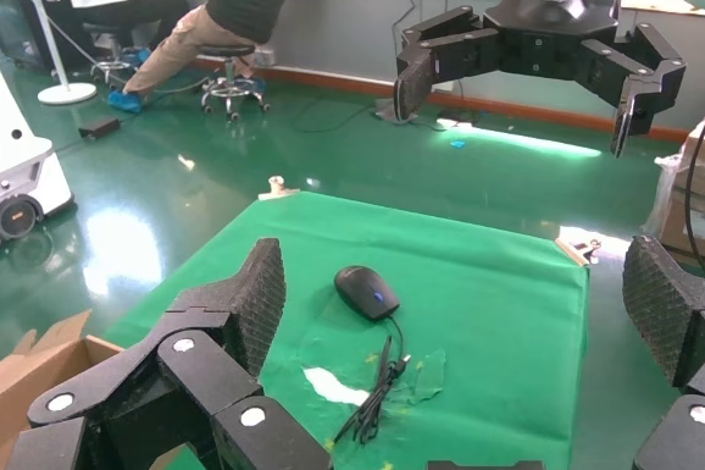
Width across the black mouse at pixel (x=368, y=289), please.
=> 5.8 cm.
